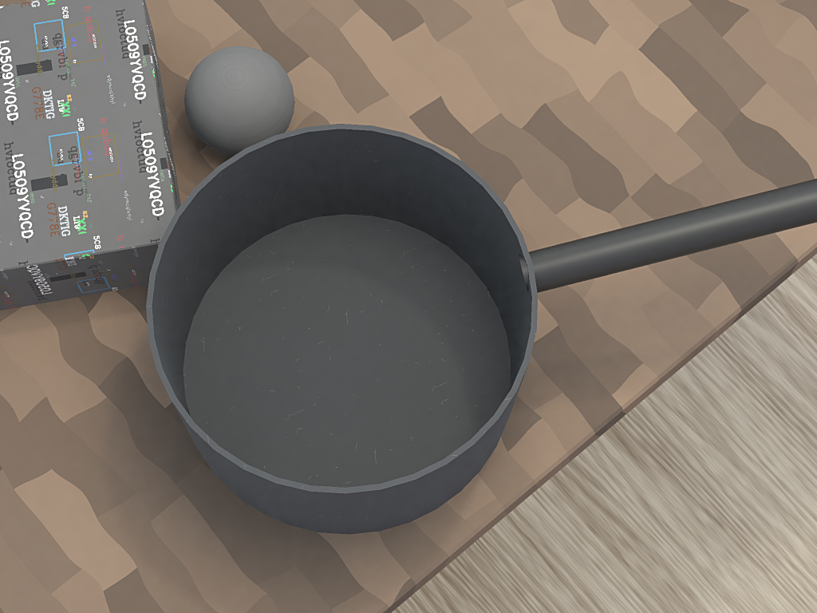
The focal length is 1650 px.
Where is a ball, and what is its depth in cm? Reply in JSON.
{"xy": [238, 99], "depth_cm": 94.0}
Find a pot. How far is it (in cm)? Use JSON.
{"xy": [372, 317], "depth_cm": 95.8}
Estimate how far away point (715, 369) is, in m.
1.76
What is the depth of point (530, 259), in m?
0.85
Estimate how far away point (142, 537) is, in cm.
91.8
